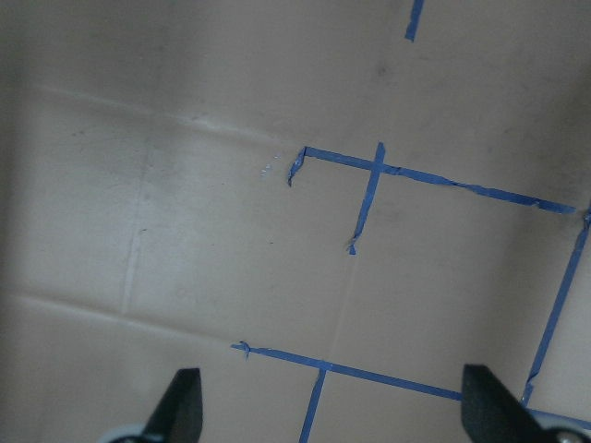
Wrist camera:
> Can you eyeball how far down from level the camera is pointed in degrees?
80
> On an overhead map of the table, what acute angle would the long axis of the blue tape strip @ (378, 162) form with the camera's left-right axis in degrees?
75
